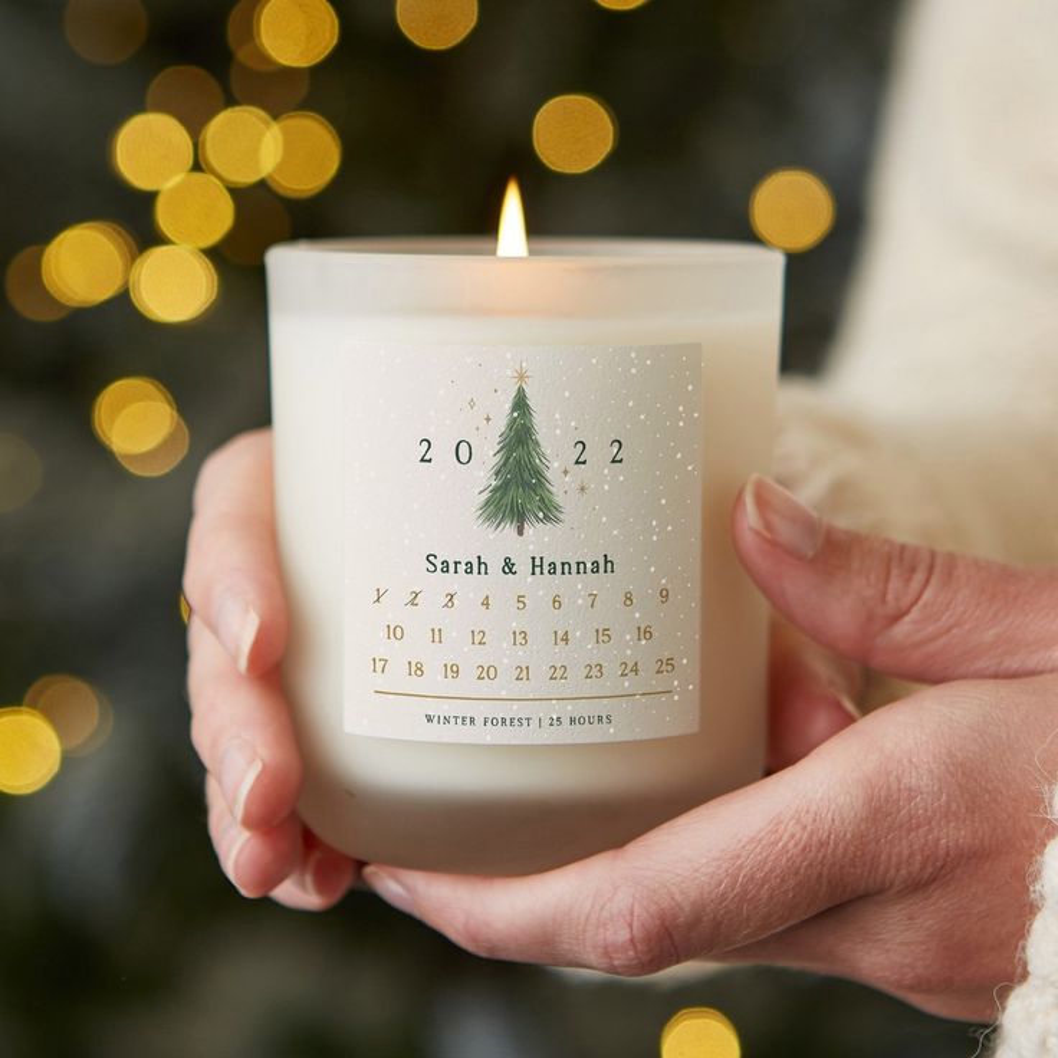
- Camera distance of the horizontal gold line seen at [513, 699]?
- Its depth is about 12.9 in.
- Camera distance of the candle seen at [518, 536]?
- Its depth is about 12.8 in.
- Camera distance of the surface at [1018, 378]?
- Its depth is about 19.0 in.
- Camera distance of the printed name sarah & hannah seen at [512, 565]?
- Its depth is about 12.8 in.
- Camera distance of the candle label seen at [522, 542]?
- Its depth is about 12.8 in.
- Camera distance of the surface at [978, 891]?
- Its depth is about 13.3 in.
